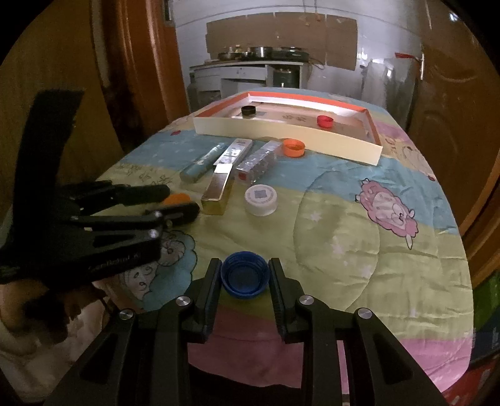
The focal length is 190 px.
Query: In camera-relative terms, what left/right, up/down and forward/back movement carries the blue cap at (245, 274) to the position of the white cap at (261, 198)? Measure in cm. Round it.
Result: 1 cm right, 5 cm up and 5 cm forward
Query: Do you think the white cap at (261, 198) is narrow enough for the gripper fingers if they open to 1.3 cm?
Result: No
